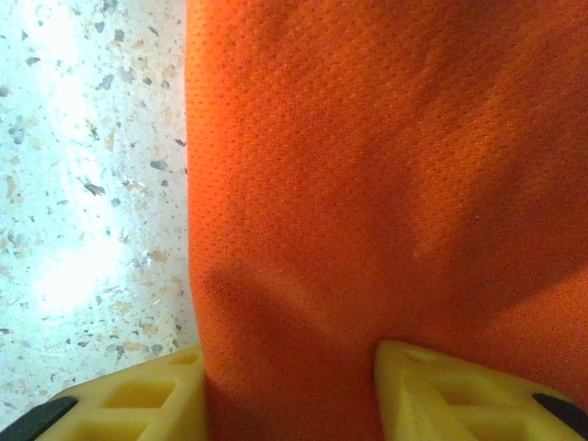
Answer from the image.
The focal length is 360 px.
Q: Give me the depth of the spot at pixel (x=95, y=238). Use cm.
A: The depth is 8.3 cm.
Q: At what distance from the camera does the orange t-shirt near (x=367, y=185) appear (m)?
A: Estimated at 0.076 m.
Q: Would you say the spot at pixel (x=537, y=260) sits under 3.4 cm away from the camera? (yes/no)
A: no
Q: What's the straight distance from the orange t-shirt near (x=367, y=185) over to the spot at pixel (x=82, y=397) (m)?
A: Somewhere around 0.067 m.
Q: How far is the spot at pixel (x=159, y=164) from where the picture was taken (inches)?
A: I'd say 3.1 in.
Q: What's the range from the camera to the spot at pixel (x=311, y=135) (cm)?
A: The depth is 7.1 cm.
